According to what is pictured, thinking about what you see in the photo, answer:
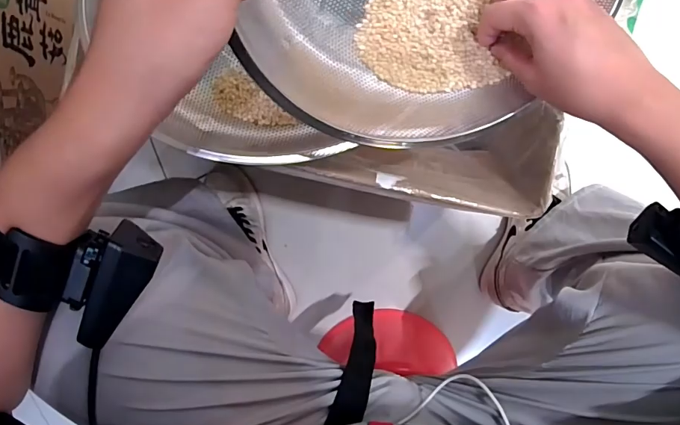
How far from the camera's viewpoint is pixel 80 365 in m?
0.237

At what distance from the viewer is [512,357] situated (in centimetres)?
40.9

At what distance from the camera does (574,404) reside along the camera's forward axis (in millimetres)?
319

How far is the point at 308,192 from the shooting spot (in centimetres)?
74.3

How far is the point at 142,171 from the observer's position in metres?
0.717

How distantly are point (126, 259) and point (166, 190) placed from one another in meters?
0.353

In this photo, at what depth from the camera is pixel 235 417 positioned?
12.95 inches

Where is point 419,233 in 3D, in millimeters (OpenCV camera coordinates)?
(131, 35, 751)

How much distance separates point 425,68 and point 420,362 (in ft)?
1.616

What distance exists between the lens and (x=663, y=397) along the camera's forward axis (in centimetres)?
25.6

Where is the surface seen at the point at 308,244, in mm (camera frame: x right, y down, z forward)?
(-53, 53, 760)

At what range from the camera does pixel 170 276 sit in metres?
0.309

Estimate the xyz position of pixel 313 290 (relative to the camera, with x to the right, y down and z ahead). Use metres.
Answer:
(-0.046, 0.130, 0.767)

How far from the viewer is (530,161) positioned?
17.22 inches
